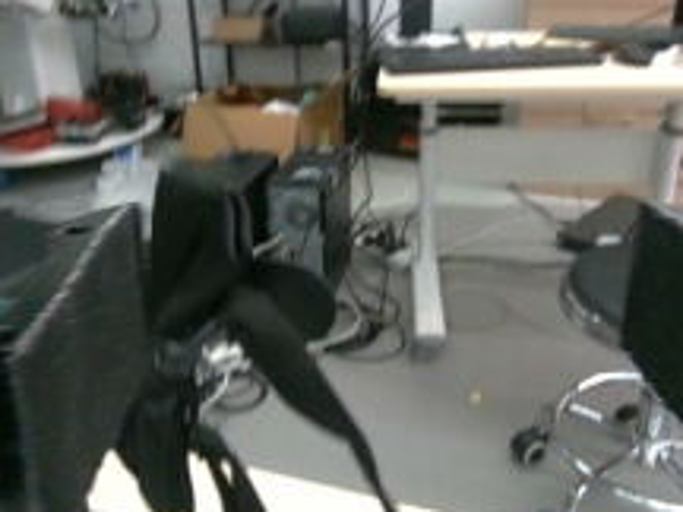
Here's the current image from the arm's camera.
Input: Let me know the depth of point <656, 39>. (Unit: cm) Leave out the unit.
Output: 136.4
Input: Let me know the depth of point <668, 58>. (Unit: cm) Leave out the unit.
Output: 131.6
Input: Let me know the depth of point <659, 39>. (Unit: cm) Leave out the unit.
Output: 135.8
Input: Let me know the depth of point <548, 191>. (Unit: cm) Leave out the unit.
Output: 251.8
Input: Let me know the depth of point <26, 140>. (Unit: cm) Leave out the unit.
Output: 263.1
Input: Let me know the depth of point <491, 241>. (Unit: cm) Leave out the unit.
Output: 219.3
